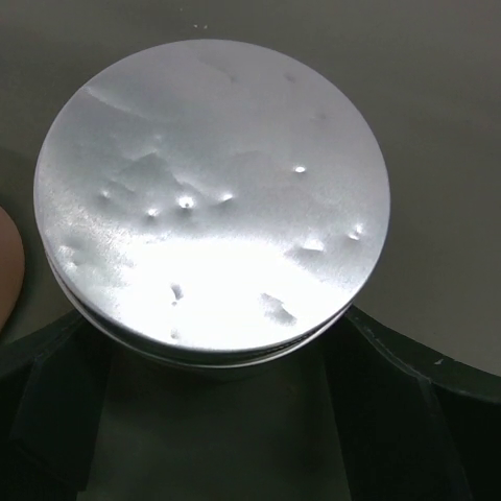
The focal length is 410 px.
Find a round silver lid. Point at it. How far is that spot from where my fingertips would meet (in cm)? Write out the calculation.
Where the fingertips would meet: at (216, 303), depth: about 14.9 cm
Round silver lid: at (212, 190), depth: about 9.2 cm
Forward = object depth - fingertip depth = 9.2 - 14.9 = -5.7 cm
Right of the fingertips: about -0.1 cm
Down from the fingertips: about -3.3 cm
Distance = sqrt(forward^2 + right^2 + down^2) = sqrt((-5.7)^2 + (-0.1)^2 + (-3.3)^2) = 6.6 cm
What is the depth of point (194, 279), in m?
0.085
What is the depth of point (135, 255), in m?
0.086
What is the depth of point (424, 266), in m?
0.157
